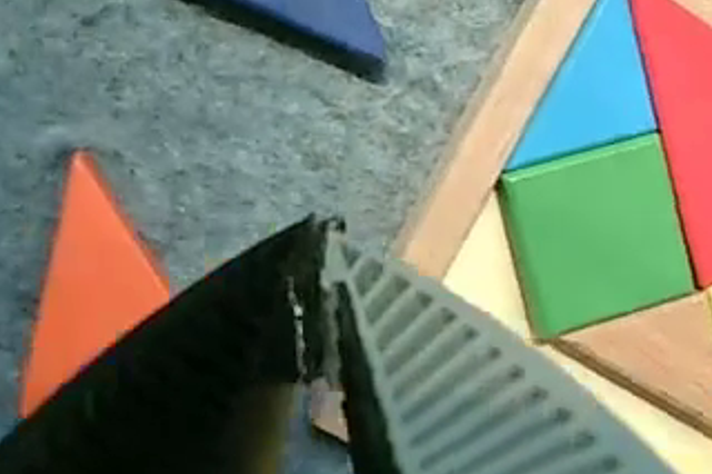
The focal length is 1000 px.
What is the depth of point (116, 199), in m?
0.191
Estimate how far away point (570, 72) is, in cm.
20.2
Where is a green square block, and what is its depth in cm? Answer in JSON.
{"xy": [592, 221], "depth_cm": 20.5}
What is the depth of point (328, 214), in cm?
20.3
